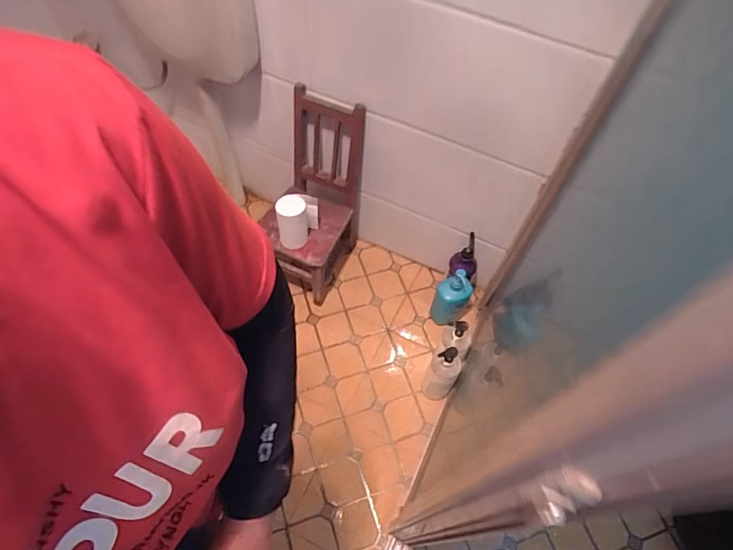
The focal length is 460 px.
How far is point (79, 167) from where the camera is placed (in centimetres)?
18.7

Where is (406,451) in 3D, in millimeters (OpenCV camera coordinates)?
(111, 484, 1262)

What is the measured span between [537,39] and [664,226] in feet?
1.718

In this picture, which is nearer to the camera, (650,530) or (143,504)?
(143,504)

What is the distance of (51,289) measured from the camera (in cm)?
19.3

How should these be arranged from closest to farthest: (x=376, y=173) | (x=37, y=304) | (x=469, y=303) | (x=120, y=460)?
(x=37, y=304) < (x=120, y=460) < (x=376, y=173) < (x=469, y=303)

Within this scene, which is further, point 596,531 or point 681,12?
point 596,531

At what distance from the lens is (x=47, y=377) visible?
7.77 inches

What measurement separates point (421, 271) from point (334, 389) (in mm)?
499

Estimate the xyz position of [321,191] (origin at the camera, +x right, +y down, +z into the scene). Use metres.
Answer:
(-0.137, -0.256, 1.412)

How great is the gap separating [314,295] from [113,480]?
126.0 cm

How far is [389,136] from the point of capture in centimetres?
123.6

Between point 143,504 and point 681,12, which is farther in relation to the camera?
point 681,12

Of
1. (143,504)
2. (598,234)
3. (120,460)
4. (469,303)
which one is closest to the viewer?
(120,460)

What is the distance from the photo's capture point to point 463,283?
132.0cm

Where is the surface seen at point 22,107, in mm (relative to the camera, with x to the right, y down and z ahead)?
(-131, -64, 176)

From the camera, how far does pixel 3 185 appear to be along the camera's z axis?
0.574 feet

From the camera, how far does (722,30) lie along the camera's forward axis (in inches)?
27.79

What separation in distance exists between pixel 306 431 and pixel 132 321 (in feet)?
3.723

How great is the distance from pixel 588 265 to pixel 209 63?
1.156 m

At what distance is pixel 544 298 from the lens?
1336 mm

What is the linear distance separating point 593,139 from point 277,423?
87.0cm

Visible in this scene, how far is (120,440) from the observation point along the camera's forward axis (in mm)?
243
